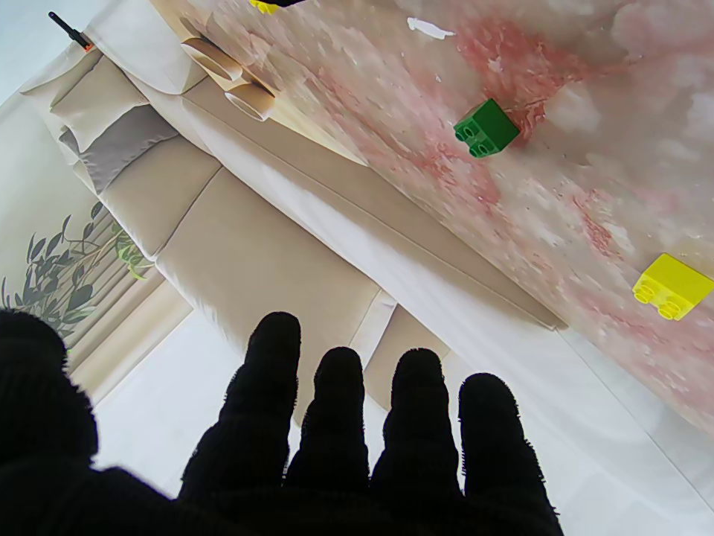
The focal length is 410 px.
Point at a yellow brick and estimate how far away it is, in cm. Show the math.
Location: (673, 286)
Endpoints: (658, 312), (689, 265)
Apparent span = sqrt((689 - 658)^2 + (312 - 265)^2) = 56 px
True span: about 3.5 cm
Distance = focal length * true span / apparent span = 410 * 3.5 / 56 = 25.6 cm
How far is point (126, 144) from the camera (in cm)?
80.2
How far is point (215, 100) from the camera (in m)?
0.804
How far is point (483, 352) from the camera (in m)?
0.506
